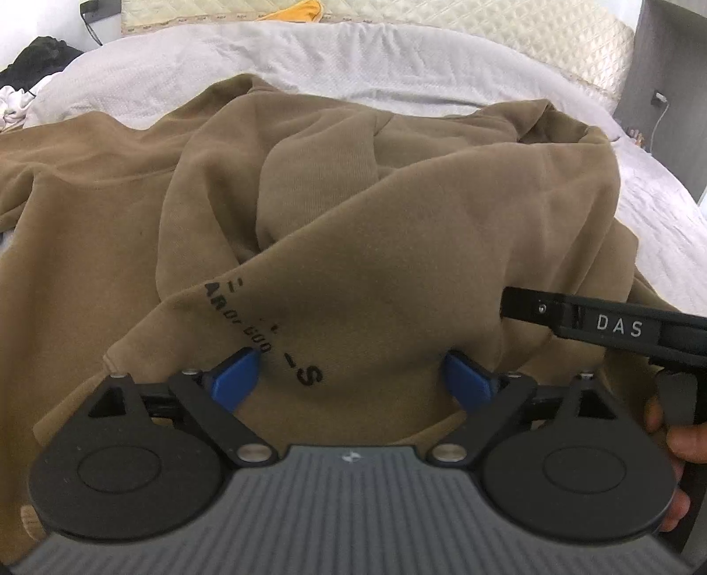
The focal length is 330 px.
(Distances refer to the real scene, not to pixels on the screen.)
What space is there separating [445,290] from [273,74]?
21.74 inches

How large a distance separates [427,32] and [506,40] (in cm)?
55.5

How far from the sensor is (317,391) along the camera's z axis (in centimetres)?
13.1

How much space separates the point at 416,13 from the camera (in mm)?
746

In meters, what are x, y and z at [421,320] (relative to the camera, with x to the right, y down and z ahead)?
(0.025, 0.012, 0.126)

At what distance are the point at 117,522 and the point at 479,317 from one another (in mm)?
132

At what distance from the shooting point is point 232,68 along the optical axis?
0.486 m

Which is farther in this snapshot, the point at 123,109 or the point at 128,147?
the point at 123,109

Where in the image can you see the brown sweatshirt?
(397, 230)

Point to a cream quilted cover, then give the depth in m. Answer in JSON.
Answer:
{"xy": [508, 27], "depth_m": 0.786}

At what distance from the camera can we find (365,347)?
0.423 ft

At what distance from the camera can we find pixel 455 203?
12.1 centimetres

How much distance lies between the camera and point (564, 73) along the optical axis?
0.916 m

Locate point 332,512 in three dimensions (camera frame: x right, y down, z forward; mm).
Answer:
(-4, 38, 48)

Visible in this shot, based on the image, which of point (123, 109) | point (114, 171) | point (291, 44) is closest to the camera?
point (114, 171)

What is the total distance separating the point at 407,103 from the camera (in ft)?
1.727

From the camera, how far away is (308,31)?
0.510 metres

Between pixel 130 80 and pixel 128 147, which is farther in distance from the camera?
pixel 130 80

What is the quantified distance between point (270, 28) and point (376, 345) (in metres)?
0.692

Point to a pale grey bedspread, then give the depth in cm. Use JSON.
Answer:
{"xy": [309, 56], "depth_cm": 51.1}
